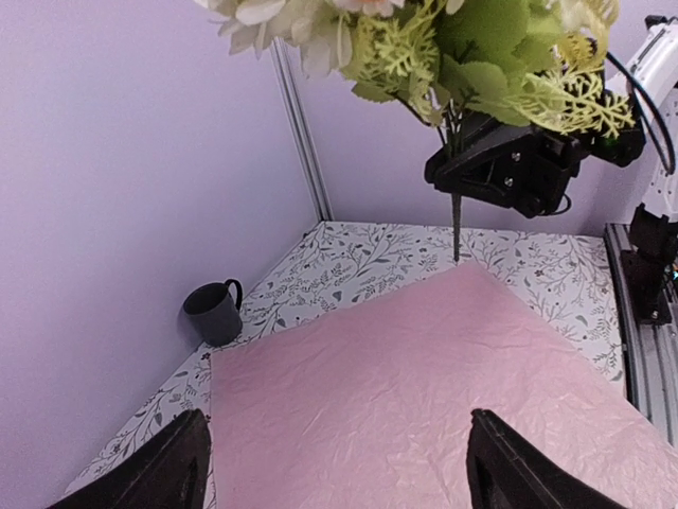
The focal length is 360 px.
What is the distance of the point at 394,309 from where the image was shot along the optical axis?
2.012 feet

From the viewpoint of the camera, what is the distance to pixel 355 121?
2.694ft

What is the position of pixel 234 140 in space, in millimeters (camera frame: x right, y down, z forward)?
(-214, -230, 719)

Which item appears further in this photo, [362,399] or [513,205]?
[362,399]

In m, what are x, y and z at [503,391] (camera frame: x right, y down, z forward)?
(0.221, 0.187, 0.417)

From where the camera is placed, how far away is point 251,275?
2.582 feet

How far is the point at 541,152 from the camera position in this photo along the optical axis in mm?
228

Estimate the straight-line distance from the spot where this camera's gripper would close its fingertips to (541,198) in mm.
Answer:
230

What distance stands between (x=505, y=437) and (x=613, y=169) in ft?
2.556

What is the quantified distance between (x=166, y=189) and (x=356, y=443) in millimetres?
511

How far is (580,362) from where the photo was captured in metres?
0.411

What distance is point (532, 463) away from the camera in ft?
0.199

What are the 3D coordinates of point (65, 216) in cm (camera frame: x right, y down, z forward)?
(-40.0, -4.8, 42.9)

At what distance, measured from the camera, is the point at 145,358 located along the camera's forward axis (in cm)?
55.5

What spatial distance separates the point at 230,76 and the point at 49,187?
1.447 feet

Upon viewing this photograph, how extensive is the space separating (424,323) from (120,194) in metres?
0.538

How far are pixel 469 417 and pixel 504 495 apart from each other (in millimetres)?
383

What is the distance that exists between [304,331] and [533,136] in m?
0.498

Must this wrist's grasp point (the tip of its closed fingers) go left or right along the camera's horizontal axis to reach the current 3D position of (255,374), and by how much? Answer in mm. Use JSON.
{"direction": "left", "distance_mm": 130}

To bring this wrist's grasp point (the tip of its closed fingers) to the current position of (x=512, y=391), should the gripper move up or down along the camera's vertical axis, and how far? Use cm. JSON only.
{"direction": "down", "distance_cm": 13.5}

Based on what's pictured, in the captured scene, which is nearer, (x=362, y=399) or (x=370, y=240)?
(x=362, y=399)

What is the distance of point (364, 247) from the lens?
0.812m

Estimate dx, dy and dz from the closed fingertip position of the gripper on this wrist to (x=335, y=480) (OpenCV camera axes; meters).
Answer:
(-0.001, 0.223, 0.277)

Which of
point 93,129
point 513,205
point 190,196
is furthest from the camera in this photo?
point 190,196

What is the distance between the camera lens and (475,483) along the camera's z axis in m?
0.083

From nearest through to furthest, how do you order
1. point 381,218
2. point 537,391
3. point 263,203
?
point 537,391 < point 263,203 < point 381,218

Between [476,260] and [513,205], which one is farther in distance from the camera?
[476,260]
